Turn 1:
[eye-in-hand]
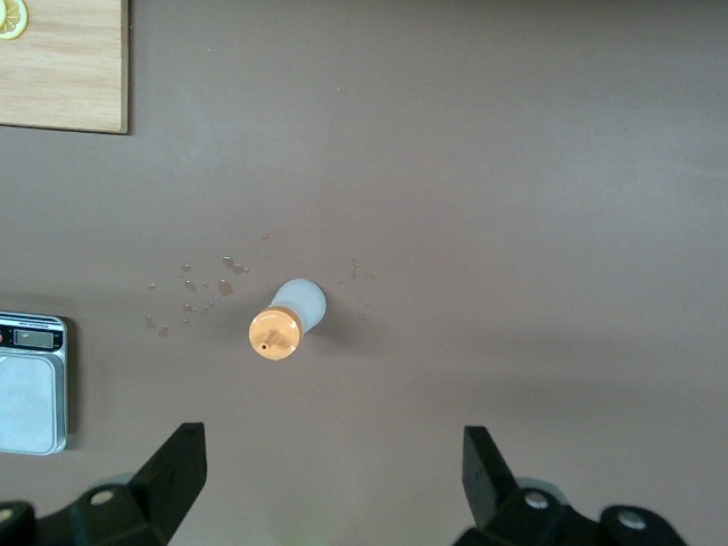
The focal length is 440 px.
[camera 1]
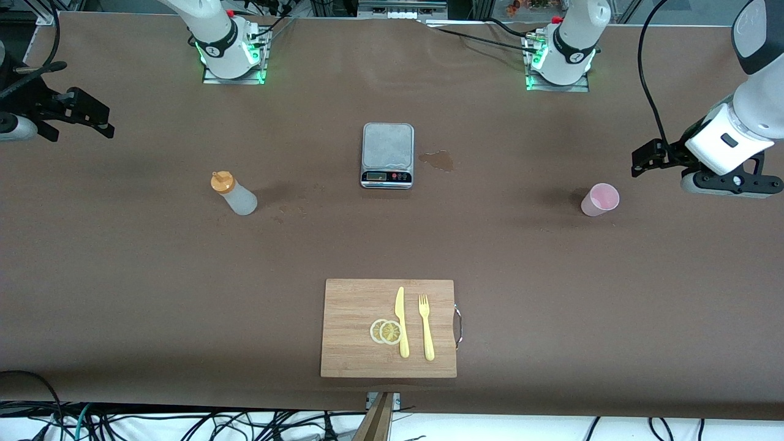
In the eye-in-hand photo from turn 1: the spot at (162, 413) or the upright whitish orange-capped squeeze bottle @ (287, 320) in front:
upright whitish orange-capped squeeze bottle @ (287, 320)
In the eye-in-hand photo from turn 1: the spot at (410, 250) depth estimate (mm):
599
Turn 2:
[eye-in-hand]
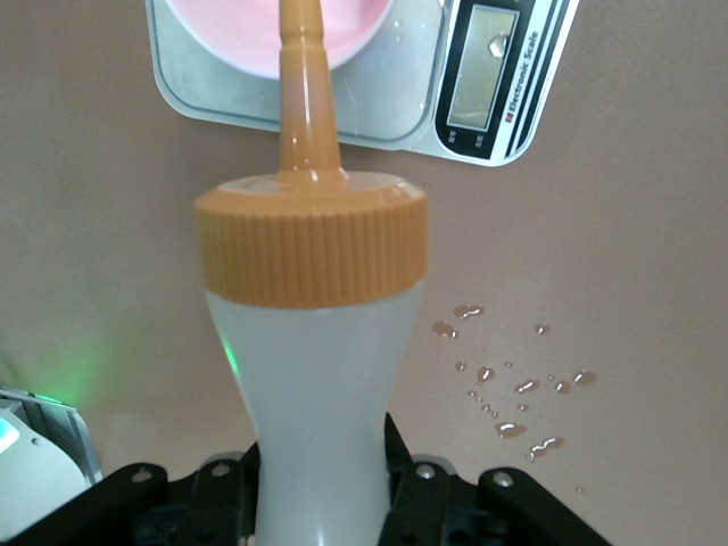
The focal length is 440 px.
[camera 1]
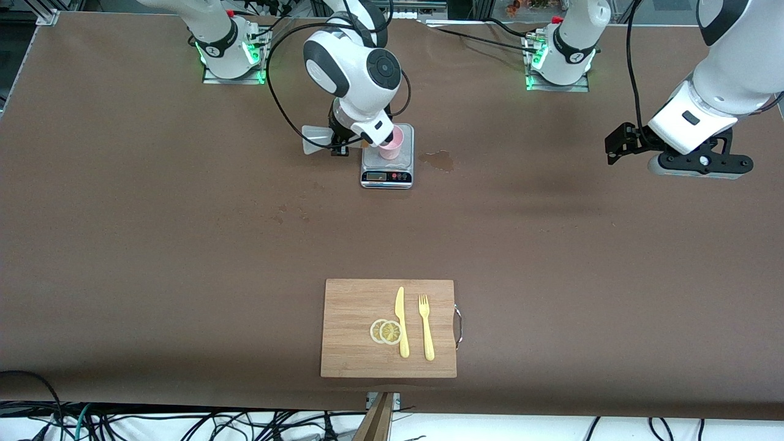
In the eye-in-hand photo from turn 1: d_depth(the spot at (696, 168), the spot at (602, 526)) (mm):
474
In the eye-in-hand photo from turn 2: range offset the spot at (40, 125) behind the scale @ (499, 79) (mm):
81
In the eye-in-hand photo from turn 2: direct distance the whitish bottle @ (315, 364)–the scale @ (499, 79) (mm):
187
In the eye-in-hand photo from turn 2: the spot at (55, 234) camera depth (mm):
342
